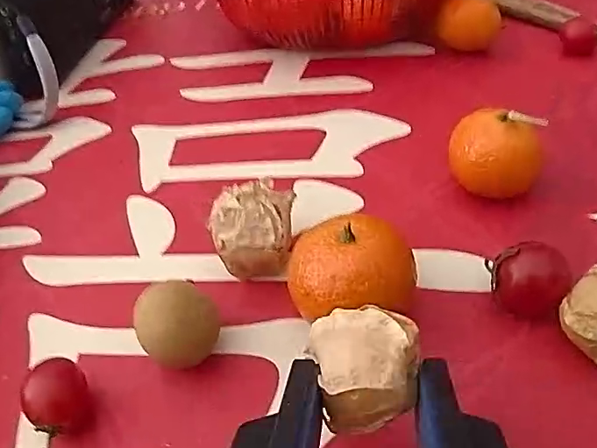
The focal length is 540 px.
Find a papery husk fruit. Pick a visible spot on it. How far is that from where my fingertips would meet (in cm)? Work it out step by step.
Where the fingertips would meet: pixel (364, 383), depth ≈ 13.1 cm
Papery husk fruit: pixel (365, 366), depth ≈ 11.0 cm
Ahead = object depth - fingertip depth = 11.0 - 13.1 = -2.1 cm
Right of the fingertips ≈ 0.0 cm
Down from the fingertips ≈ -0.9 cm
Total distance = √(ahead² + right² + down²) = √((-2.1)² + 0.0² + (-0.9)²) = 2.3 cm
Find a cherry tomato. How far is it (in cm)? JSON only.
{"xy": [53, 393], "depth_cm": 12.9}
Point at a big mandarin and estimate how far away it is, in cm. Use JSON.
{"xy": [351, 265], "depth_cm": 14.4}
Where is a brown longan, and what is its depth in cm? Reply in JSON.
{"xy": [174, 323], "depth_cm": 14.2}
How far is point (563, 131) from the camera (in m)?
0.23
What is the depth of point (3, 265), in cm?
18.5
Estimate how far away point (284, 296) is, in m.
0.17
